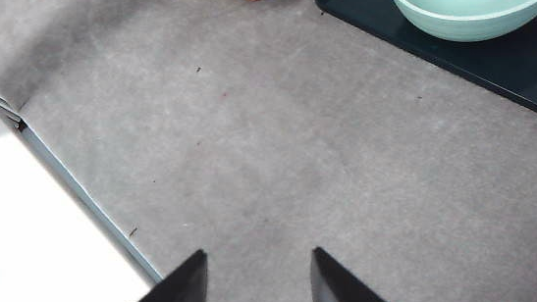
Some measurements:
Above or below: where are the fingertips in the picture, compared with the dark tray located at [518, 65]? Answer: In the picture, the fingertips are below the dark tray located at [518, 65].
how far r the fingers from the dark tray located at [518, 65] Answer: Close to 27.0 cm.
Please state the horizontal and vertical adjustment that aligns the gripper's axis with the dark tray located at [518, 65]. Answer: Move the gripper 17.8 cm to the right and 2.1 cm up.
